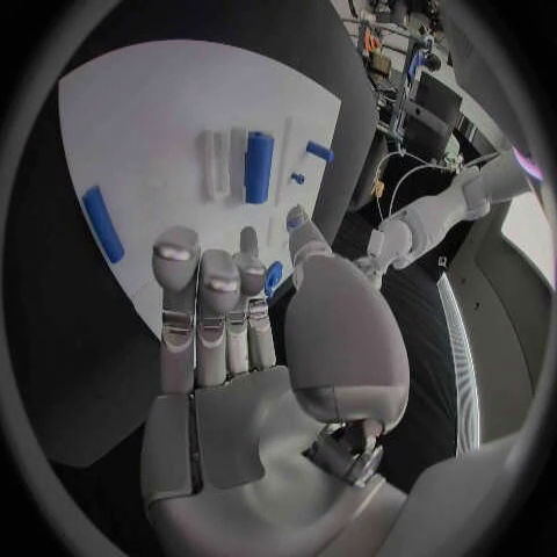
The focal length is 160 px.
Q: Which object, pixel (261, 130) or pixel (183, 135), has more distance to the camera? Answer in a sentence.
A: Pixel (261, 130) is further.
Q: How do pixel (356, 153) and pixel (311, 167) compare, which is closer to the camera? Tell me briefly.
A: pixel (311, 167)
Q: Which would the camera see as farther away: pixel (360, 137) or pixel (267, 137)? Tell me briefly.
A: Farther: pixel (360, 137)
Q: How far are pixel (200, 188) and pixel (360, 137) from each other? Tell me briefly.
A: Roughly 516mm.
